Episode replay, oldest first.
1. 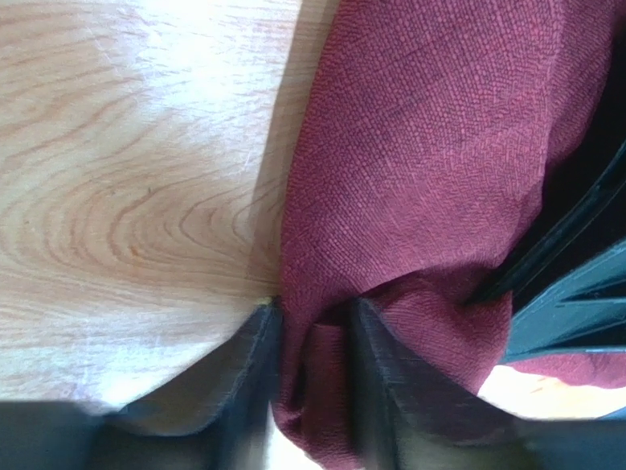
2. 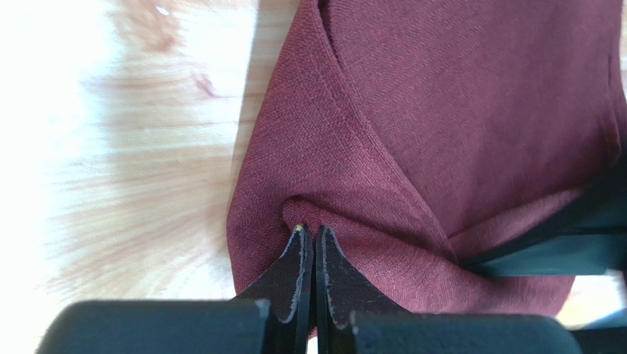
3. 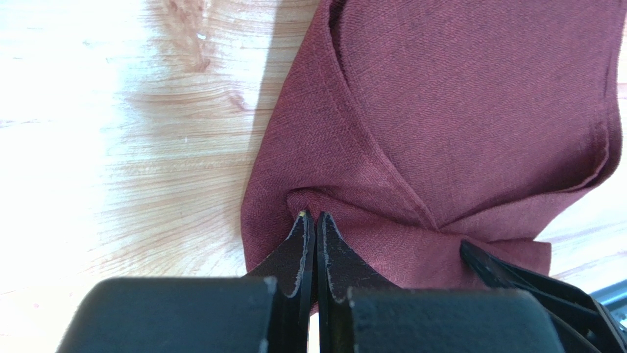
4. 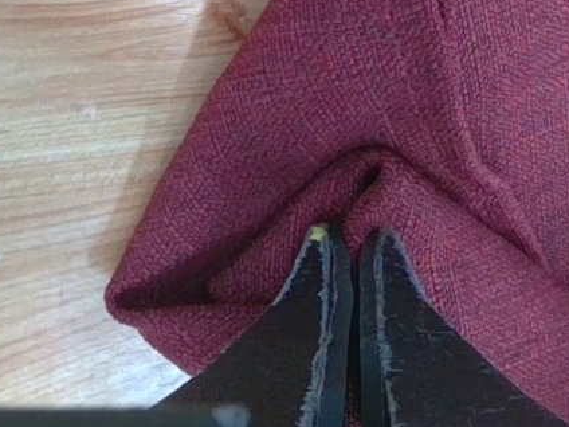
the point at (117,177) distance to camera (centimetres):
14
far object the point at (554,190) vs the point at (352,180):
point at (554,190)
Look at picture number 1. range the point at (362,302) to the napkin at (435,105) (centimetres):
5
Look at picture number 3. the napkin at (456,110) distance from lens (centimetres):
18
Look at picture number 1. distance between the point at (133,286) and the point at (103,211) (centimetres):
2
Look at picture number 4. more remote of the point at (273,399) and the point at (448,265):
point at (448,265)
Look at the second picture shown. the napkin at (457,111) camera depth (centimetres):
18
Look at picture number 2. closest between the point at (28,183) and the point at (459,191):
point at (28,183)
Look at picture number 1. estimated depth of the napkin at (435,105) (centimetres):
13
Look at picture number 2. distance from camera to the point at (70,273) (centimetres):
13
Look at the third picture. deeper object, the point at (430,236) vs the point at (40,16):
point at (430,236)
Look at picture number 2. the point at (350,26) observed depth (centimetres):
14
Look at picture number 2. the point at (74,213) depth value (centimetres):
13
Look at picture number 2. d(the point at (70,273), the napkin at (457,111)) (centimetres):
18
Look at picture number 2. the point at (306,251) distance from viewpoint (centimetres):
11
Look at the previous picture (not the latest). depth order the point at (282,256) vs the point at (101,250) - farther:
point at (101,250)
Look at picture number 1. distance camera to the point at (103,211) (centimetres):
11
